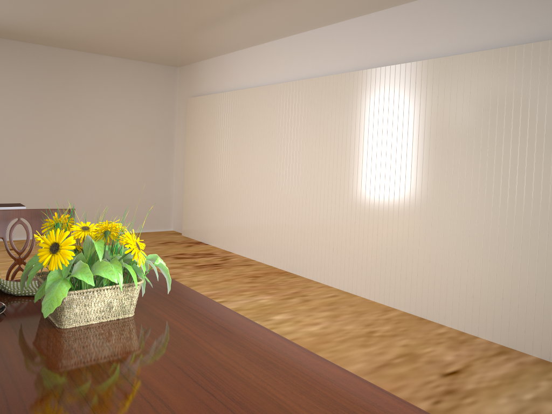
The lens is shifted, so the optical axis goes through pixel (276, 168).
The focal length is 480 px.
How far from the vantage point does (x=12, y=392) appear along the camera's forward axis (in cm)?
75

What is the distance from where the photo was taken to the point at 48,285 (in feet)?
3.30

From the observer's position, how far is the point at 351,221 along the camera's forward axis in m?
4.19

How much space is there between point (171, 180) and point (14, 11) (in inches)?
127

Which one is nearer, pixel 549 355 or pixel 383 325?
pixel 549 355

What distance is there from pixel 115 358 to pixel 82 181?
5950 mm

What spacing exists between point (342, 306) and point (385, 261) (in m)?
0.51

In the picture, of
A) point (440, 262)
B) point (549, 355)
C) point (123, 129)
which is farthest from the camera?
point (123, 129)

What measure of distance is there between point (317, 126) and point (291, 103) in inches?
18.8

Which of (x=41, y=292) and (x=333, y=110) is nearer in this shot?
(x=41, y=292)

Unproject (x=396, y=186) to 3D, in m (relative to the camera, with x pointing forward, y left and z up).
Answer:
(3.81, -0.96, -0.14)

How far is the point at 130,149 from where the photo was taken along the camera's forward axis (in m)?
6.76

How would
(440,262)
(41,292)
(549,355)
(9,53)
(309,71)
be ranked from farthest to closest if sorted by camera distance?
(9,53), (309,71), (440,262), (549,355), (41,292)

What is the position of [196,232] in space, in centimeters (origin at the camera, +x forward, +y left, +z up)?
(645, 108, -85)

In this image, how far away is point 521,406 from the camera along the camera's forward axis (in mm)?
2320

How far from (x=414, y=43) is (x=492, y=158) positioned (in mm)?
1162

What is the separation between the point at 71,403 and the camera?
728 millimetres

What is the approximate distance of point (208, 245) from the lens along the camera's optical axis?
20.1ft

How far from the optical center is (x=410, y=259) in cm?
369

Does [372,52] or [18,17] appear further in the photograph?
[18,17]

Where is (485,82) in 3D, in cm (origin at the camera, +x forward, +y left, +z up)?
(324, -142, 58)

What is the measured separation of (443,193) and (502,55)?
1.02 metres

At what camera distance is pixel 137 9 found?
435cm
